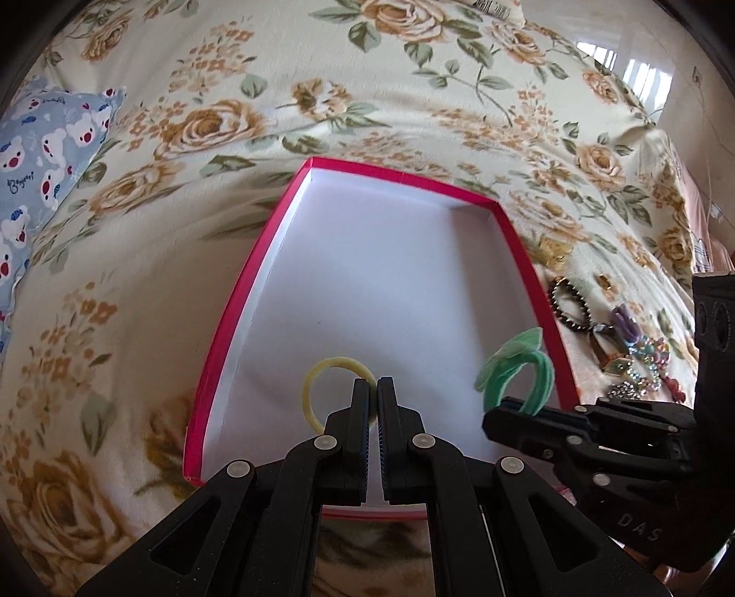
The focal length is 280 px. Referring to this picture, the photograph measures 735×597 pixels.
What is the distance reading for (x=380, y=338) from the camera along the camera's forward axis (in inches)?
6.99

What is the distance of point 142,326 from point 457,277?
0.256 m

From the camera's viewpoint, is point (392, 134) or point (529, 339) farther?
point (392, 134)

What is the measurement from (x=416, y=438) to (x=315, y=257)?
16.2cm

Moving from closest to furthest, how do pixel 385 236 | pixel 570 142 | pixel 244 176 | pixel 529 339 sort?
pixel 529 339 → pixel 385 236 → pixel 244 176 → pixel 570 142

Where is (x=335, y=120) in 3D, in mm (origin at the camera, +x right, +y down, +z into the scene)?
(-60, -314, 377)

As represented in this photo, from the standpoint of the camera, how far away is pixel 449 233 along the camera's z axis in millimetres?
262

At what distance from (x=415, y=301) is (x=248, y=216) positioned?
16.3cm

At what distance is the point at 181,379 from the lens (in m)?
0.138

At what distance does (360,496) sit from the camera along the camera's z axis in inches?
2.54

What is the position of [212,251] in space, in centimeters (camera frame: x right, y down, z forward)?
(-12.9, -5.1, 19.9)

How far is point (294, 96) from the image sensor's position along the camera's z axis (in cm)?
34.3

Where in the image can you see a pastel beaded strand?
[653,349]

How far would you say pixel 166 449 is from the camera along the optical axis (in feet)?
0.371

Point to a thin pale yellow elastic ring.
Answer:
[317, 377]

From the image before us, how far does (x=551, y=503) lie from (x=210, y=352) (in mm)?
144

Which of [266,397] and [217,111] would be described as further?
[217,111]

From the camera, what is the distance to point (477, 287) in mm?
222

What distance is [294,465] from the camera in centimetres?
6.6
